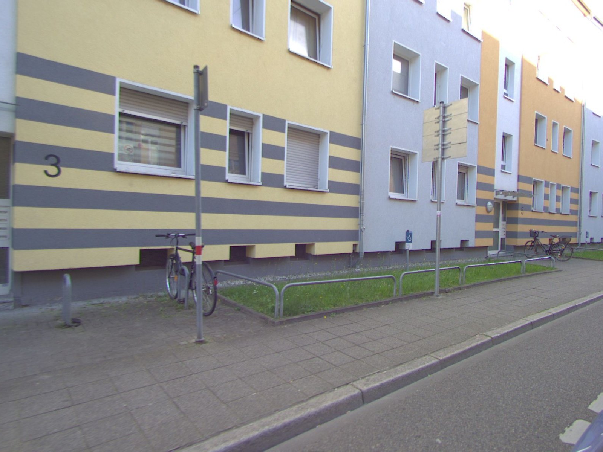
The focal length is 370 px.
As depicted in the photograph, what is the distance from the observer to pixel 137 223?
6.05 m

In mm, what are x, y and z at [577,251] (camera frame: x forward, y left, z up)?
(16422, -12486, -1092)

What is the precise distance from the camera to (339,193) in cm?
891

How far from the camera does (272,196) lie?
7.70m

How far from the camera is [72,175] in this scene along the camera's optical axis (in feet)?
17.9

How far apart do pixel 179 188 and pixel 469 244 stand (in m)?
10.1

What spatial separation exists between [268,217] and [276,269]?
3.70 ft

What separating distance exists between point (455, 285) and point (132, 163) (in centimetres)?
645

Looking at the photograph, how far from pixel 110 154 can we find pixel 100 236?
1192mm

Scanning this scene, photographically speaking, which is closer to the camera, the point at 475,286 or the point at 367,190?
the point at 475,286

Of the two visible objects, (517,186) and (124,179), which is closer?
(124,179)

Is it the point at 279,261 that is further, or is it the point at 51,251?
the point at 279,261

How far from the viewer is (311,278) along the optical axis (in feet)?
25.0

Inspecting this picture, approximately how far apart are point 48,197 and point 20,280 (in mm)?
1140

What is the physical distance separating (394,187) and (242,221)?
557 centimetres

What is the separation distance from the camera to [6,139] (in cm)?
533

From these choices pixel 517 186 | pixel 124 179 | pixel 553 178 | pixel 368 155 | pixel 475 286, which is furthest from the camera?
pixel 553 178

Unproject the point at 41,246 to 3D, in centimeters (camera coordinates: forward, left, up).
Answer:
(524, 353, -27)

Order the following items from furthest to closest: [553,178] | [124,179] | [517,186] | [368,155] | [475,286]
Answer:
[553,178] → [517,186] → [368,155] → [475,286] → [124,179]

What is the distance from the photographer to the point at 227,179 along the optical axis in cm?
702

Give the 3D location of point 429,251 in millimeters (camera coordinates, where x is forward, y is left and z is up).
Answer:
(11503, -4004, -768)

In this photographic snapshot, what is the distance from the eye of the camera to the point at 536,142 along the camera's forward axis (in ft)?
50.9

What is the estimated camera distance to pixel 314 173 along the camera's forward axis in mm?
8737
